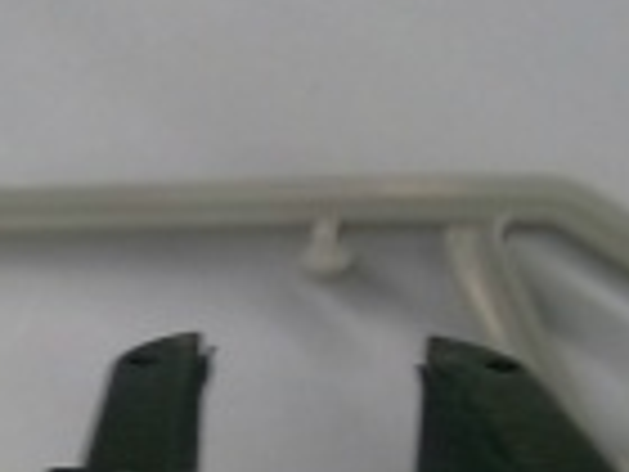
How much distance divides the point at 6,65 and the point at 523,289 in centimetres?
12.5

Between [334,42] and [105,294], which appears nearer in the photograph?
[105,294]

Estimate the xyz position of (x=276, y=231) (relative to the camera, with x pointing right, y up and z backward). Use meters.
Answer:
(-0.008, 0.001, -0.195)

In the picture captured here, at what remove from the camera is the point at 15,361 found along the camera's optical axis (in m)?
0.179

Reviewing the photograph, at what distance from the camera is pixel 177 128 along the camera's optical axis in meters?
0.212

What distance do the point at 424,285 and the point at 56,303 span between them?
71 millimetres

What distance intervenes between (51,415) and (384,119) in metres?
0.093

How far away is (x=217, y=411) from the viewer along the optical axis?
174 millimetres

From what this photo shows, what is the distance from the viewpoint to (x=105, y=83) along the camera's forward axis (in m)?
0.220

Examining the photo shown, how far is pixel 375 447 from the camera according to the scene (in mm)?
170

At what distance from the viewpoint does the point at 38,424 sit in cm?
17.2

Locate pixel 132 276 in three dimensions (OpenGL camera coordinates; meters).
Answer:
(-0.036, -0.008, -0.190)

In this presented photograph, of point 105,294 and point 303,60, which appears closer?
point 105,294

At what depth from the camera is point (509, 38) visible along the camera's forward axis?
22.7cm

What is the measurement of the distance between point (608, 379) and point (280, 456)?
0.197 feet

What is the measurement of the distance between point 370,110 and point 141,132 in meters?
0.049

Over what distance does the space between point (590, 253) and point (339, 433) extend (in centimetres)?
6.1

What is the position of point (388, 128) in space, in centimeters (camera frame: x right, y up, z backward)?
(1.5, 2.2, -21.2)

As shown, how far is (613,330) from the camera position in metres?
0.185

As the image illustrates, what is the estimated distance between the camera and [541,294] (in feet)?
0.619

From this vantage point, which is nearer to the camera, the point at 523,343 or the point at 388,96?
the point at 523,343
